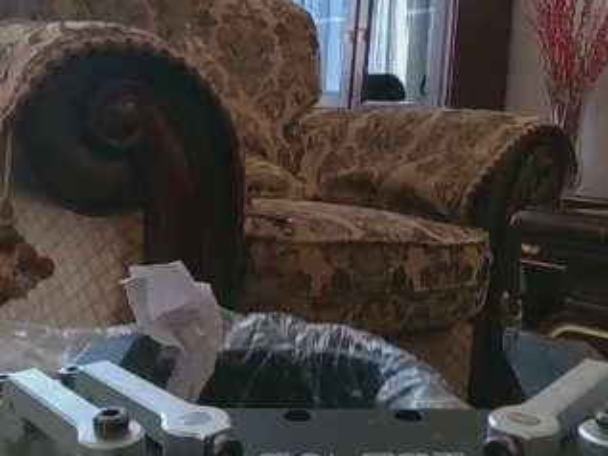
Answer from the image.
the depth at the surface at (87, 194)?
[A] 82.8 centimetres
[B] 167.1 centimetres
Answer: [A] 82.8 centimetres
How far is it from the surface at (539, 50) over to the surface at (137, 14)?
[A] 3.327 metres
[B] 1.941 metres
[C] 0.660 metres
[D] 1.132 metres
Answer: [B] 1.941 metres
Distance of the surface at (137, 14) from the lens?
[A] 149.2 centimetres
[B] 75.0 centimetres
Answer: [A] 149.2 centimetres
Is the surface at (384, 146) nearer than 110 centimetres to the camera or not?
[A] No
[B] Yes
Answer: [A] No
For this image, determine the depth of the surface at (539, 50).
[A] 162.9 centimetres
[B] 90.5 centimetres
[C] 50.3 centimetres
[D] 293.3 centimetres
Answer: [D] 293.3 centimetres
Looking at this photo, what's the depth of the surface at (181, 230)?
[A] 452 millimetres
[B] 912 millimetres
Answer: [B] 912 millimetres
